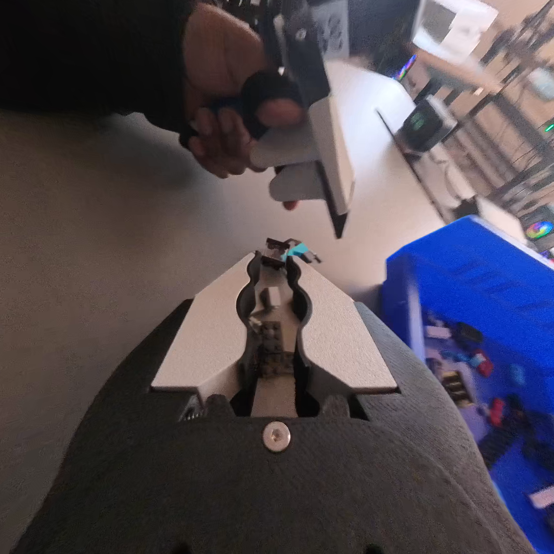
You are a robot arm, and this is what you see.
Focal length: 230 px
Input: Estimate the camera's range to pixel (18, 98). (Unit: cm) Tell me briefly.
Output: The distance between the lens and pixel (18, 98) is 18.9 cm.
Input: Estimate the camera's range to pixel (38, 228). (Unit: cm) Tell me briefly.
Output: Pixel (38, 228) lies at roughly 16.3 cm from the camera.
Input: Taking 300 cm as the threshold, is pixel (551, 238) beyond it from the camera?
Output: No.
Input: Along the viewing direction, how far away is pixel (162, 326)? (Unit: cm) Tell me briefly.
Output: The estimated depth of pixel (162, 326) from the camera is 8.2 cm.
